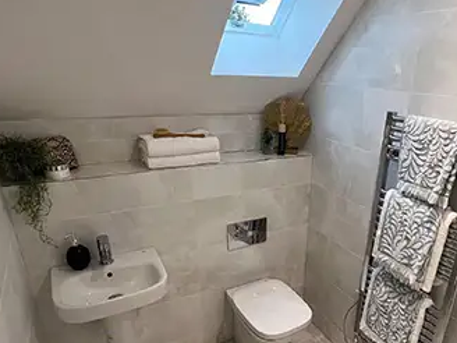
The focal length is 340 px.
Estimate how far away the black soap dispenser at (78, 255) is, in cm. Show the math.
Opposite edges: (73, 234), (73, 270)
Real size ≈ 16.5 cm
Size in pixels = 270 - 234 = 36 px
Distance = focal length × real size / size in pixels = 340 × 16.5 / 36 = 155.8 cm
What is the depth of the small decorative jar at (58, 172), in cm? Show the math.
Opposite edges: (48, 173), (71, 173)
Real size ≈ 9.9 cm
Size in pixels = 71 - 48 = 23 px
Distance = focal length × real size / size in pixels = 340 × 9.9 / 23 = 146.3 cm
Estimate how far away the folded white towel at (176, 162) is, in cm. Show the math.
Opposite edges: (143, 163), (220, 158)
Real size ≈ 37.6 cm
Size in pixels = √((220 - 143)² + (163 - 158)²) = 77 px
Distance = focal length × real size / size in pixels = 340 × 37.6 / 77 = 166.0 cm
